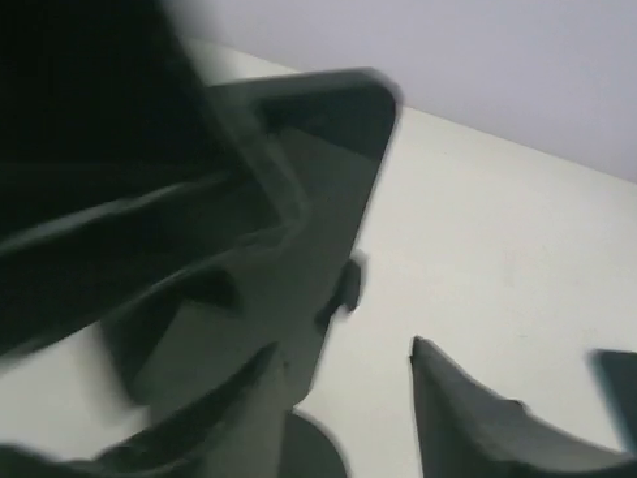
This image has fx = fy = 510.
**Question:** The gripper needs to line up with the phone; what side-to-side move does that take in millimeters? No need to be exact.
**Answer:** right: 273

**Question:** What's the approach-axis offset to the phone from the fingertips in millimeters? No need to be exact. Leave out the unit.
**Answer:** 146

